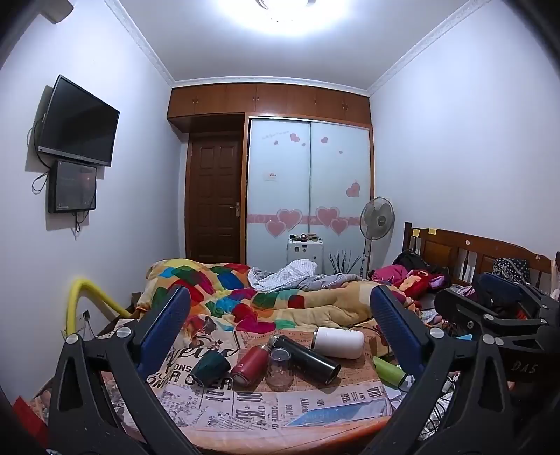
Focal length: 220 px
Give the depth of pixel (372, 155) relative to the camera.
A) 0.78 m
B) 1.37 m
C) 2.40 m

C

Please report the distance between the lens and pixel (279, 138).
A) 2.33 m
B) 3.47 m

A

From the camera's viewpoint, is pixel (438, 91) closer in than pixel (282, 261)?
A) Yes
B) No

A

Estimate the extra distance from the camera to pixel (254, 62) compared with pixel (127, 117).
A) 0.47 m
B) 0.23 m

A

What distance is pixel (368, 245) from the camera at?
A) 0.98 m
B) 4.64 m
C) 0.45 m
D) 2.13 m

D

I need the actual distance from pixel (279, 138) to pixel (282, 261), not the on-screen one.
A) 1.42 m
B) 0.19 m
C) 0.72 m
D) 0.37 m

A

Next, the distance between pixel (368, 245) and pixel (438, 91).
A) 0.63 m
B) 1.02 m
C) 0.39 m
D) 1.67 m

D

